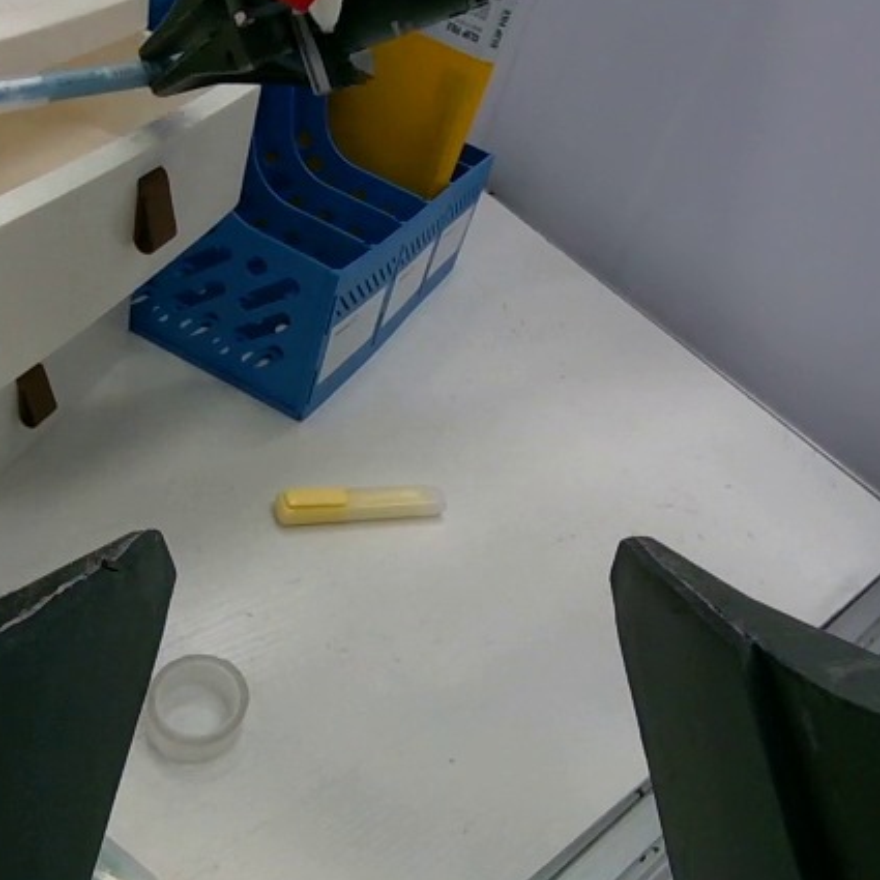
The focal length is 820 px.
Q: How far away from the viewer does the highlighter at [40, 92] sit? Answer in inches. Number only.
A: 12.7
Q: Is the tool tip left of the highlighter at [40, 92]? Answer yes or no.
A: no
